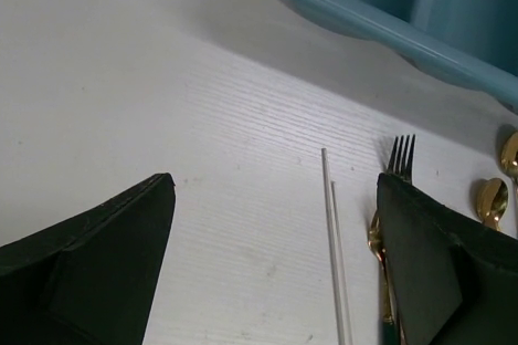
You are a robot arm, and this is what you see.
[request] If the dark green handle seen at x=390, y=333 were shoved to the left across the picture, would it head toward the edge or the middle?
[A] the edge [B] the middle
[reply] B
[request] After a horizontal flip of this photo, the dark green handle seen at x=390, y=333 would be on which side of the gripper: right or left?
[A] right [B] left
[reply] B
